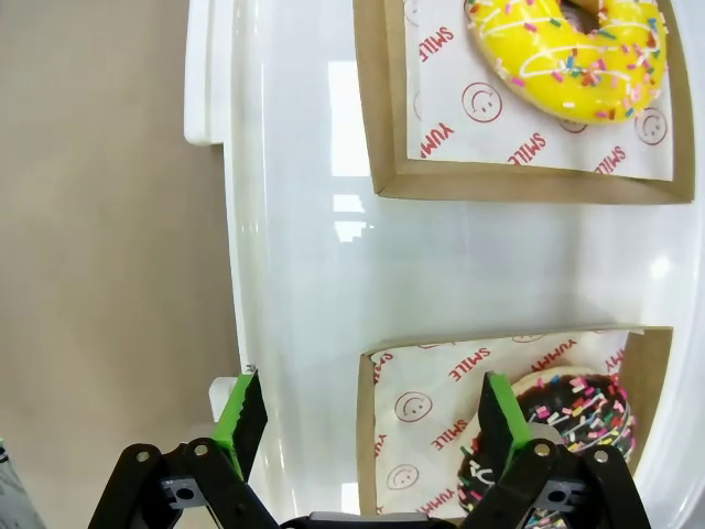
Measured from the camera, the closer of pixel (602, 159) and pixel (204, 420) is pixel (602, 159).
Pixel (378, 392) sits seventeen centimetres from the camera.
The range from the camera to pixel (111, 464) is twenty-one centimetres.
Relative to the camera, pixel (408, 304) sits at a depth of seventeen centimetres.
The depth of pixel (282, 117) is fifteen centimetres.
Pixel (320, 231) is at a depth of sixteen centimetres.
